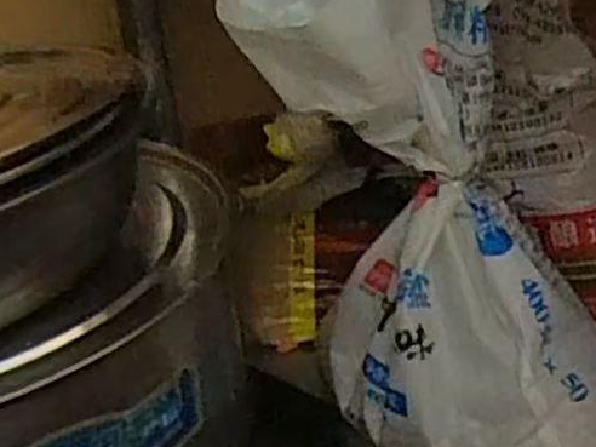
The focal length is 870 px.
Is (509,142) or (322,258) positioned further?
(322,258)

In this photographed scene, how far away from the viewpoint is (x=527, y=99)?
0.835 meters

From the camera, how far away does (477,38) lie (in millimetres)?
658

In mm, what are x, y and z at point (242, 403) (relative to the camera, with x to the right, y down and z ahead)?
(-48, 165, 834)

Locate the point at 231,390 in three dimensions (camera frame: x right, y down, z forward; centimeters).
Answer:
(-5.8, 15.2, 83.2)

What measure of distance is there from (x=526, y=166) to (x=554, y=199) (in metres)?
0.042

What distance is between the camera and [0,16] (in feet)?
3.447

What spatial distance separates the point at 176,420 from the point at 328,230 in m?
0.374

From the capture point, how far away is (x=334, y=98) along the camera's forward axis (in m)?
0.627

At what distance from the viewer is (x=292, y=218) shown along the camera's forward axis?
0.934 m

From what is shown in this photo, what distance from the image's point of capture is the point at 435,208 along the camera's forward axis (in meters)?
0.743

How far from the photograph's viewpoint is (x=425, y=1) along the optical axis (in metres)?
0.687

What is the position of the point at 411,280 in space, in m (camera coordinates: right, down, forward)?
(0.095, 0.047, 0.721)

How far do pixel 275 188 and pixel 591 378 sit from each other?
1.222ft

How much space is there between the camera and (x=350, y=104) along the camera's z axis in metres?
0.628

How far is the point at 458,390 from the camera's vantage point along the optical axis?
28.04 inches

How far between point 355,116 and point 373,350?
241mm

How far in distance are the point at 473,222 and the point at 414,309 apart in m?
0.089

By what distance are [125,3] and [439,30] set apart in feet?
1.196

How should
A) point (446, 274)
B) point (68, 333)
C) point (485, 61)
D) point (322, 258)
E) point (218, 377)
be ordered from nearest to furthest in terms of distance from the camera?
point (68, 333) < point (485, 61) < point (446, 274) < point (218, 377) < point (322, 258)

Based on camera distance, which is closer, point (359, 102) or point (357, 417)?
point (359, 102)

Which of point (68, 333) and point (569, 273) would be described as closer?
point (68, 333)

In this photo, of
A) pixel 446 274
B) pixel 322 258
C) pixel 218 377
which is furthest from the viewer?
pixel 322 258
